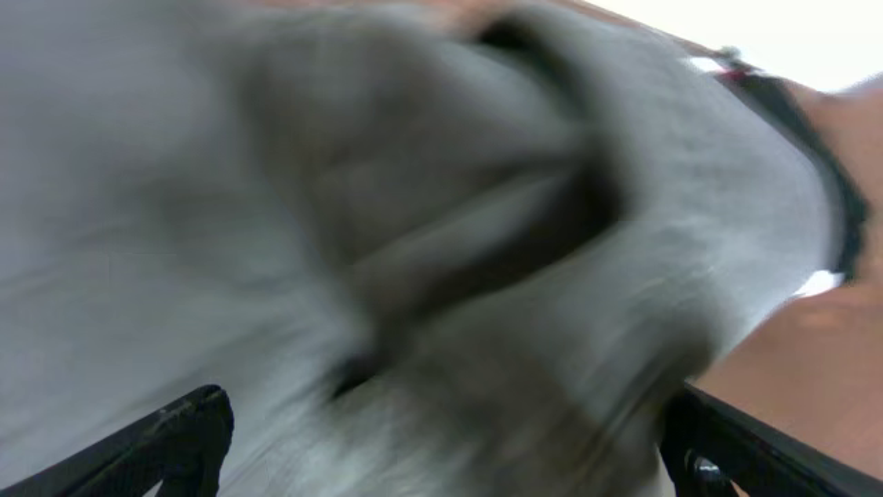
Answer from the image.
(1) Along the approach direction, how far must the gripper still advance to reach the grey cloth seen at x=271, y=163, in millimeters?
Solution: approx. 164 millimeters
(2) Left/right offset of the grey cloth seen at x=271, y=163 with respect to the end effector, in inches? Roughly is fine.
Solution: 4 inches to the left
